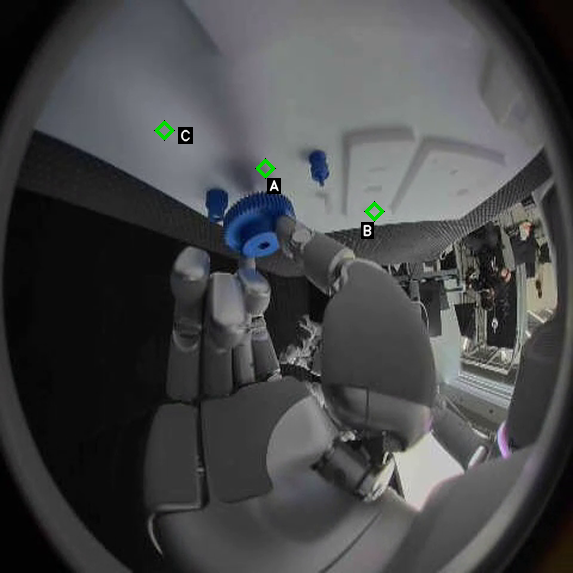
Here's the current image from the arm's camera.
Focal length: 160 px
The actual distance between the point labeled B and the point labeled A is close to 5.9 in.
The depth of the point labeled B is 7.2 in.
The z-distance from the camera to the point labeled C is 2.7 in.
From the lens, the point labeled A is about 4.7 in away.
